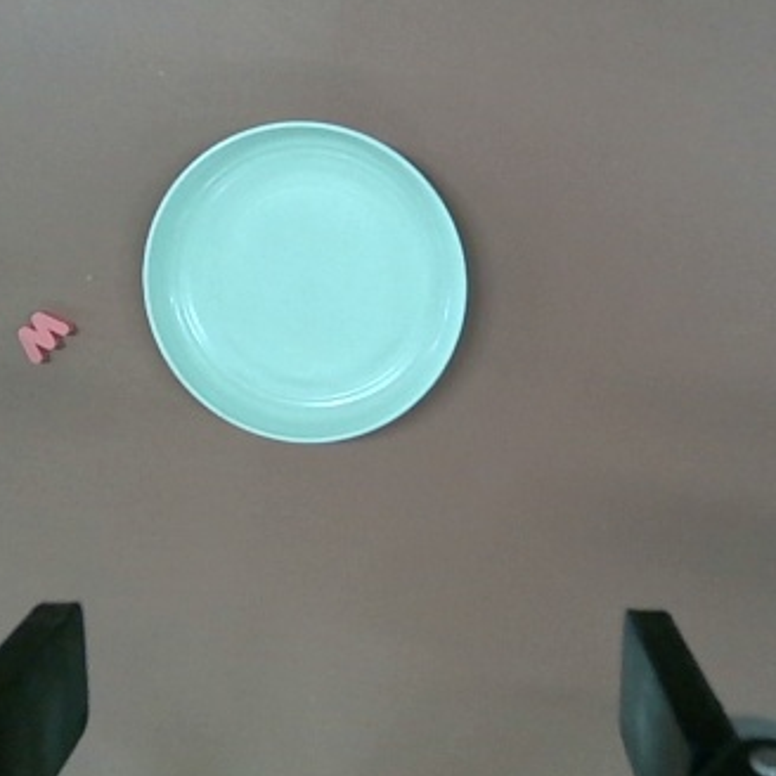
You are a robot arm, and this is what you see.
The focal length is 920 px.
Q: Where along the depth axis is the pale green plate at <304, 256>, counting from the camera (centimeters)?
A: The pale green plate at <304, 256> is at a depth of 57.4 centimeters.
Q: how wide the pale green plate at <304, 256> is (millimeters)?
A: The width across the pale green plate at <304, 256> works out to 197 millimeters.
